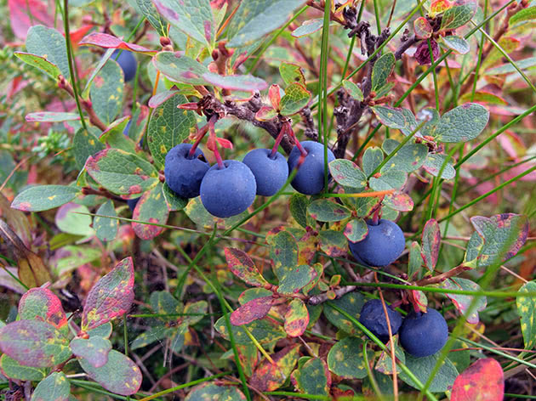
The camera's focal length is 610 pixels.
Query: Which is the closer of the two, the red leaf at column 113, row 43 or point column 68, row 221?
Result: the red leaf at column 113, row 43
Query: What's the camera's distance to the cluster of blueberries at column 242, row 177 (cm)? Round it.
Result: about 9 cm
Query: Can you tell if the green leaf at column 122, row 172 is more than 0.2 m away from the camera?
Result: no
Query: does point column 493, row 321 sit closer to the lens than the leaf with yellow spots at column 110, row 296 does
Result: no
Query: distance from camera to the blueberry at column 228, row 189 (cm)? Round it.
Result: about 9 cm
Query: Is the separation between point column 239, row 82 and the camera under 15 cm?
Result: yes
